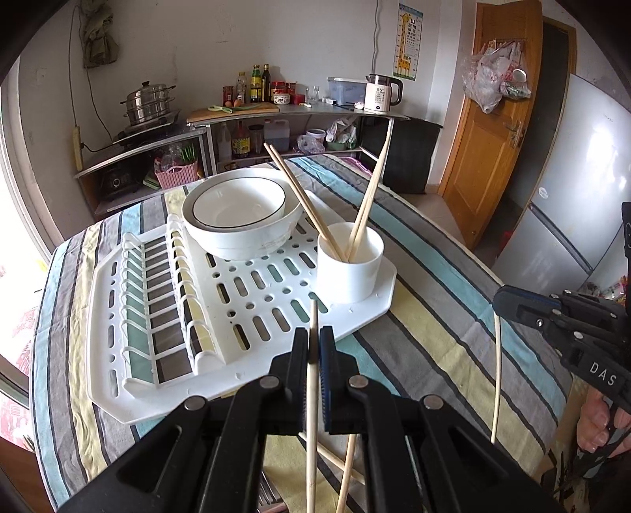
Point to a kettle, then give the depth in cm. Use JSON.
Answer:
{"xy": [380, 94], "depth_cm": 100.7}

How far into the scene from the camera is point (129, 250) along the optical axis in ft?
0.90

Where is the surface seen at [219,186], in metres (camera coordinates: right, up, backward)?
(-0.127, 0.116, -0.302)

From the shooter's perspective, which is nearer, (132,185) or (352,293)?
(352,293)

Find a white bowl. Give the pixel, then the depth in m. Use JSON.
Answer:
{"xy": [240, 215], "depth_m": 0.307}

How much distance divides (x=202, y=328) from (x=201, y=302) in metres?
0.04

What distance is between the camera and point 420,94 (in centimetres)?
145.2

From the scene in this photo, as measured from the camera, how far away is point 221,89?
106.5 cm

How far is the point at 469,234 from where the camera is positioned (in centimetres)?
148.0

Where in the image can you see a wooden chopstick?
[313, 399]

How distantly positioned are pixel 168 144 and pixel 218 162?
0.40 meters

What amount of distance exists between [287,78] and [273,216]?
145.5 centimetres

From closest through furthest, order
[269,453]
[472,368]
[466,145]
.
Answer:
1. [269,453]
2. [472,368]
3. [466,145]

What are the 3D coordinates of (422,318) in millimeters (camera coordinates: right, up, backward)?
(133, -56, -264)

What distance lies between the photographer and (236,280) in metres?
0.28

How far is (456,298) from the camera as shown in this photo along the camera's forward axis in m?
0.29

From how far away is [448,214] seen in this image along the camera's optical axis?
1.75 meters

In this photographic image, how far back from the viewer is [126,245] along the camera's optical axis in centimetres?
29.5

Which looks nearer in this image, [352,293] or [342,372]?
[342,372]

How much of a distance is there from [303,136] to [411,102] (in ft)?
3.32

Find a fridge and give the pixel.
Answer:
[571,189]

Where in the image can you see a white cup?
(349, 262)

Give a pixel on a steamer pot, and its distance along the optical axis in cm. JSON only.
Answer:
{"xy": [147, 105], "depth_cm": 75.6}
